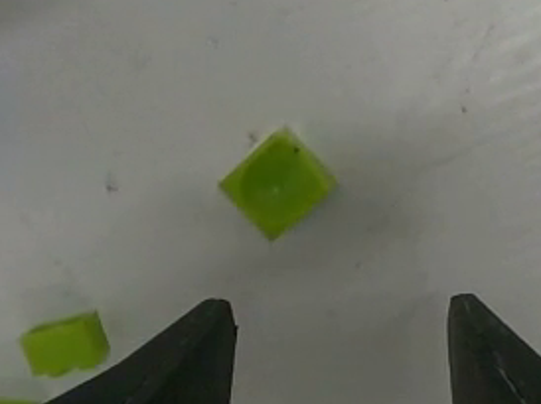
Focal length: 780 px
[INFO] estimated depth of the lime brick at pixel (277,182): 15.9 centimeters
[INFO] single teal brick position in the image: can't see any single teal brick
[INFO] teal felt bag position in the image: teal felt bag not found
